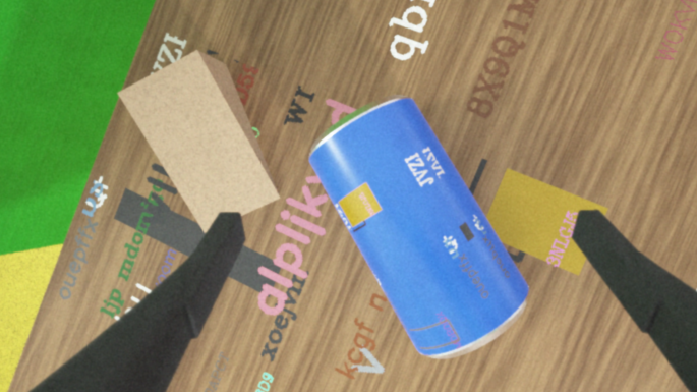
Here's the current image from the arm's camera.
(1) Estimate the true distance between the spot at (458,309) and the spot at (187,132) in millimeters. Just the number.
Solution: 195
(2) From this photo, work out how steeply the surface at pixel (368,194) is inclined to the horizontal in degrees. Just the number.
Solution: 15
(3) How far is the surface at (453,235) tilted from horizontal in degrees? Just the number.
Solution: 28
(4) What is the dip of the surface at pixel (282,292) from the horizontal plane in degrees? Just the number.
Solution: 0
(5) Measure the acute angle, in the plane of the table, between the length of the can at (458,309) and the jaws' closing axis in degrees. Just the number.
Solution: 59
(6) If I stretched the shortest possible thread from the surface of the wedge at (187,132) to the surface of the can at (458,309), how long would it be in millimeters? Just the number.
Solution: 46
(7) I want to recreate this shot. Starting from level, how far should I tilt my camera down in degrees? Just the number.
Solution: 75
